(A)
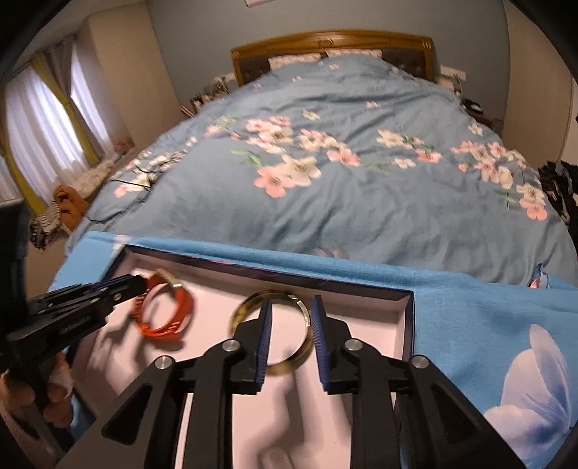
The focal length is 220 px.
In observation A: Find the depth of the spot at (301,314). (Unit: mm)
160 mm
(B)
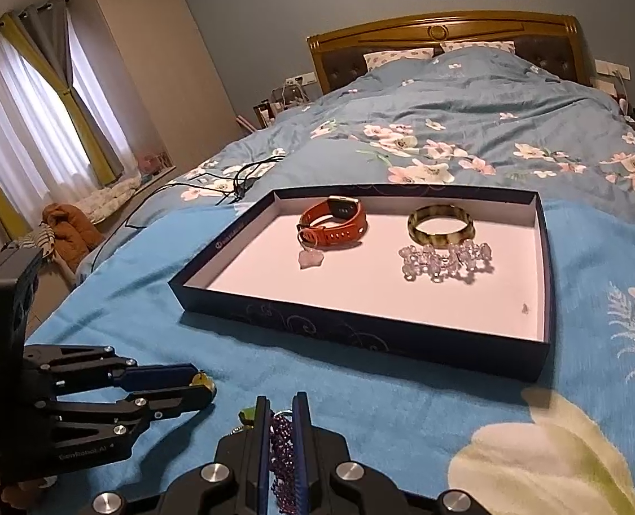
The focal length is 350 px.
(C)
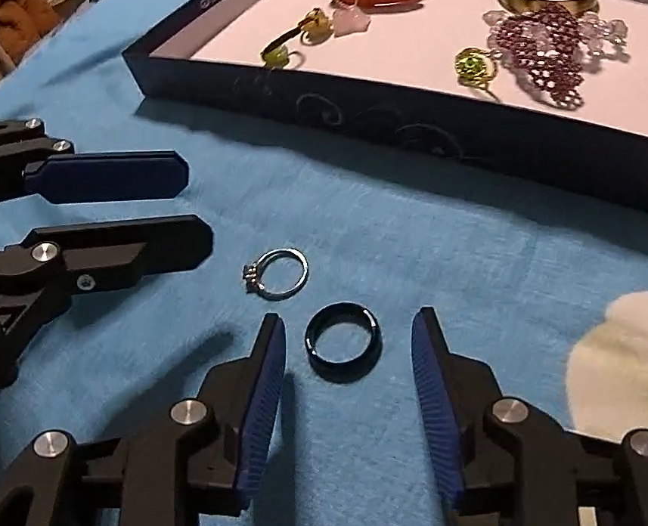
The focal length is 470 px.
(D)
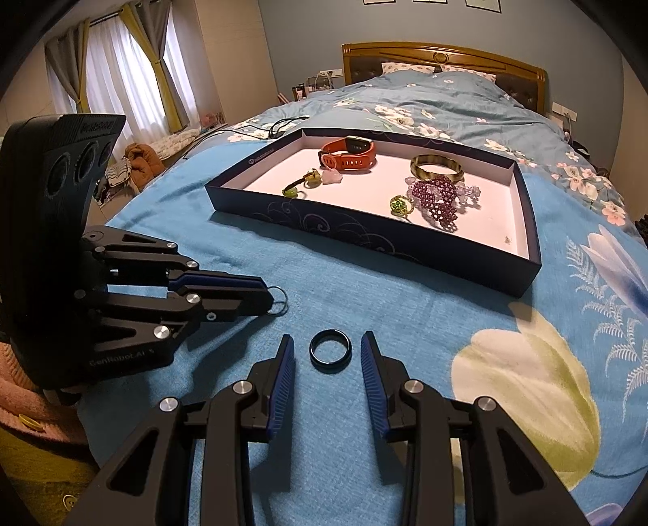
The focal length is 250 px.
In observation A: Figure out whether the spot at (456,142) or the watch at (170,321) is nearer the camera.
The watch at (170,321)
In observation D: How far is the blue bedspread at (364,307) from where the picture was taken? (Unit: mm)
144 mm
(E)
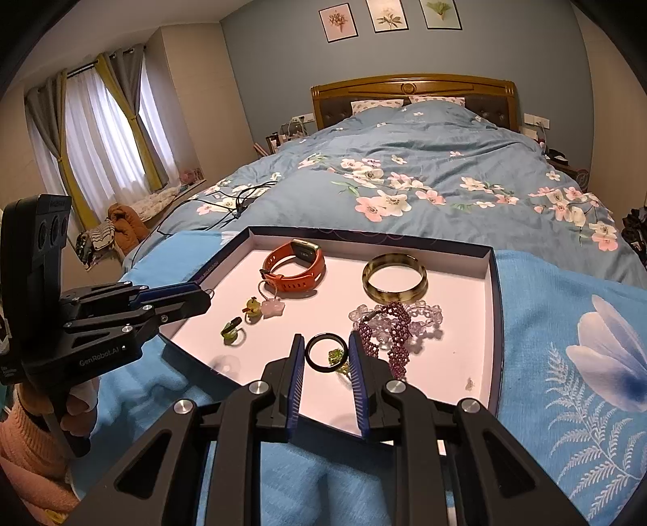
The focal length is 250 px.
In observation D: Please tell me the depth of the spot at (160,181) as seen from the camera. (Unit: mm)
371 mm
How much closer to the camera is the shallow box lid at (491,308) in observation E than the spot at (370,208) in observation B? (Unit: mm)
197 mm
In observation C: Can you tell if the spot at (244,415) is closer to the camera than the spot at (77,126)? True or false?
True
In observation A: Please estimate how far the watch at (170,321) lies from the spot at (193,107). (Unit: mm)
2403 mm
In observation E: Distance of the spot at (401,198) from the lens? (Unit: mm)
550 mm
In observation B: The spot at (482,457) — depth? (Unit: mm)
134 mm
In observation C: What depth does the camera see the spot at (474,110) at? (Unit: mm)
138 mm
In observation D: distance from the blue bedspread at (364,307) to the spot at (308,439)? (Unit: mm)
80 mm
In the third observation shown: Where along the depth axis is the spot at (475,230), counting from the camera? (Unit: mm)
146 mm
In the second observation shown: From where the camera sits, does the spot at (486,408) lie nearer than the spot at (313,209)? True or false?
True
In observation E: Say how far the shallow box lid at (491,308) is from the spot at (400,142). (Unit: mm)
922 mm
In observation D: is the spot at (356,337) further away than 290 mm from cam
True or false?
False
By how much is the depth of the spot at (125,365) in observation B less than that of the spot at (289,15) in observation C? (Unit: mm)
66 mm
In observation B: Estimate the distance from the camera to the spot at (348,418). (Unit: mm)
175 mm
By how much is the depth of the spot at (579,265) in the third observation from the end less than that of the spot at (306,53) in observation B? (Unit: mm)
2149 mm
